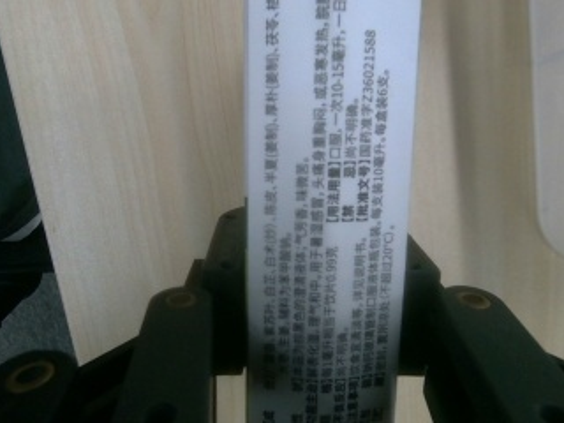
Estimate, in the real 3D scene, the distance from the small carton near (326,177) to the spot at (372,351). Report lengths in cm. Number only. Not visible? Then just say skip.
Answer: 3.3
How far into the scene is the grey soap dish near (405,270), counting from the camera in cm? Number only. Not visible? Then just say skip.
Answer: skip
Which is the far one, the spot at (44,296) or the spot at (363,126)?
Answer: spot at (44,296)
So which is further, the spot at (200,240) or the spot at (298,141)?
Answer: spot at (200,240)
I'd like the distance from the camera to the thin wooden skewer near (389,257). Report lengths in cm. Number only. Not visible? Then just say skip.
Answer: skip
